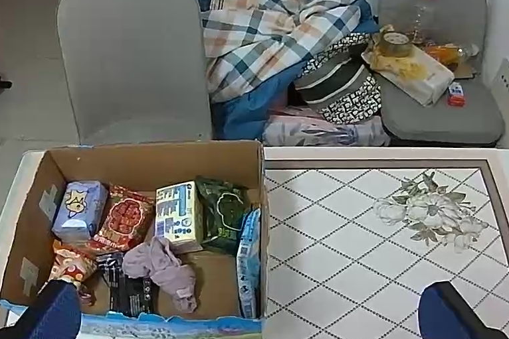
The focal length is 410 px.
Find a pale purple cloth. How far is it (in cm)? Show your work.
Position in the image: (153, 260)
Opposite edges: (133, 247), (194, 289)
Size in the image = √((194 − 133)² + (289 − 247)²) = 74 px
Physical size ≈ 9.8 cm
Distance = focal length × physical size ÷ size in the image = 410 × 9.8 ÷ 74 = 54.3 cm
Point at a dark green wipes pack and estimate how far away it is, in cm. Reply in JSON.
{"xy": [223, 200], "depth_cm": 56.5}
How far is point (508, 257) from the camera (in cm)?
54.5
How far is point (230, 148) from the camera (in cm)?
56.9
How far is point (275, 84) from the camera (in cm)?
109.9
